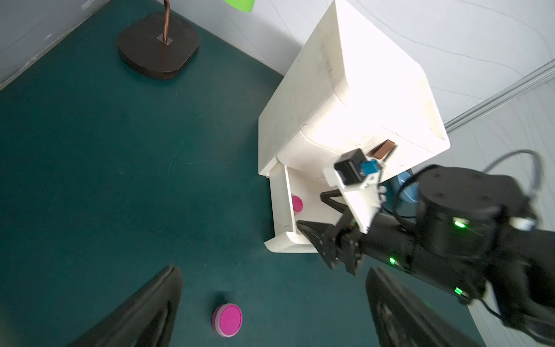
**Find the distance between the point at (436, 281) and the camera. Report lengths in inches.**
It's about 7.5 inches away.

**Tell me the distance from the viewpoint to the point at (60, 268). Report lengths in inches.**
Estimated at 8.7 inches.

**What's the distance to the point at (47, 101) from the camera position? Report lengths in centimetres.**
Roughly 28.3 centimetres.

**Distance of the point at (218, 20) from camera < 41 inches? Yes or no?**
Yes.

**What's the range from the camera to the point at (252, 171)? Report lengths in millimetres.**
411 millimetres from the camera.

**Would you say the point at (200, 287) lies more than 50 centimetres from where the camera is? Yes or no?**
No.

